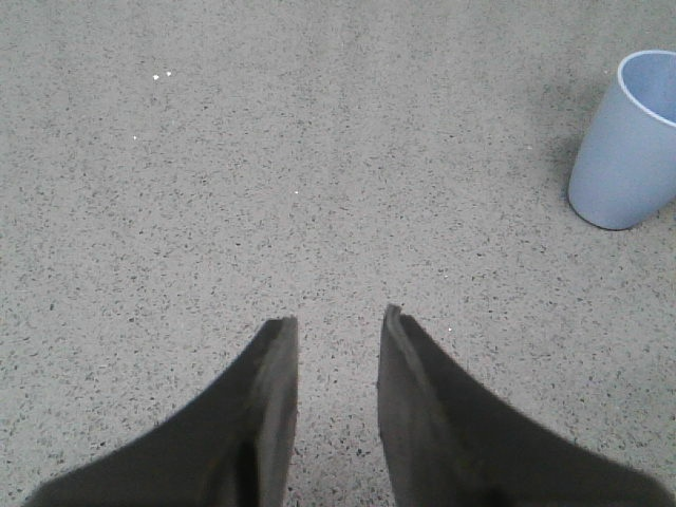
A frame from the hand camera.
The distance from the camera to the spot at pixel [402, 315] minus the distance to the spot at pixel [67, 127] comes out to -29 centimeters.
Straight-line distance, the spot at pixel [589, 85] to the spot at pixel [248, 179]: 33 centimeters.
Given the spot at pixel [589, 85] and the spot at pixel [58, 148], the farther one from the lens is the spot at pixel [589, 85].
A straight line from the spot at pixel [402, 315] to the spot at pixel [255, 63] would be 40 centimeters long.
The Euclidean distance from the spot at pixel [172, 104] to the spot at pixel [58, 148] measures 9 centimeters.
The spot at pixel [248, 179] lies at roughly 39 centimeters from the camera.
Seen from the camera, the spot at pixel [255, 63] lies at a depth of 47 centimeters.
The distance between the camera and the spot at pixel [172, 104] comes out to 43 centimeters.
